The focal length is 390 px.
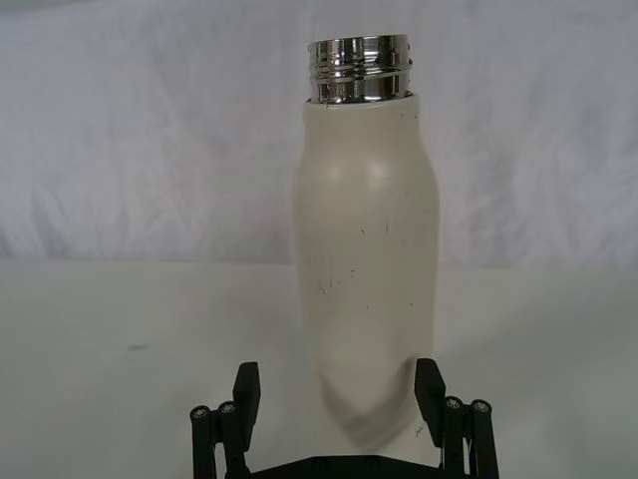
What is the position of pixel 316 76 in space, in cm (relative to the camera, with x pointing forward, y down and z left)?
(15.0, -6.5, 0.2)

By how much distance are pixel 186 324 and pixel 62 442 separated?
0.446ft

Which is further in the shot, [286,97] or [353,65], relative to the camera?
[286,97]

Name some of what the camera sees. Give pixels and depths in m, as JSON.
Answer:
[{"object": "thermos", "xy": [367, 260], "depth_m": 0.155}]

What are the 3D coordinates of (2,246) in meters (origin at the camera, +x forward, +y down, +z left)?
(0.628, 0.002, 0.517)

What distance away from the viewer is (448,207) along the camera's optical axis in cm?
47.2

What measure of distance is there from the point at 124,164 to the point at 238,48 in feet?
0.746

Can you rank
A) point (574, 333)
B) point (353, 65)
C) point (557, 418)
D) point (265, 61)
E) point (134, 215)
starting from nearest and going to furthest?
point (353, 65) < point (557, 418) < point (574, 333) < point (265, 61) < point (134, 215)

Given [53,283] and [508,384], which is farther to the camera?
[53,283]

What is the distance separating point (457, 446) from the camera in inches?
5.30

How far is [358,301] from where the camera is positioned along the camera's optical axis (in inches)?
6.47

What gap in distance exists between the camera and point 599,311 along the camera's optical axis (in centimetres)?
35.2

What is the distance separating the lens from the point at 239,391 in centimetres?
15.3

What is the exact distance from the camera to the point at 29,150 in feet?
1.793

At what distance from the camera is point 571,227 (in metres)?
0.461

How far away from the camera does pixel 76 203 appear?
571mm

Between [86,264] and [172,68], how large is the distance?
0.279m

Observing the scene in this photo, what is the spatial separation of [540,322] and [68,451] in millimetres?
378
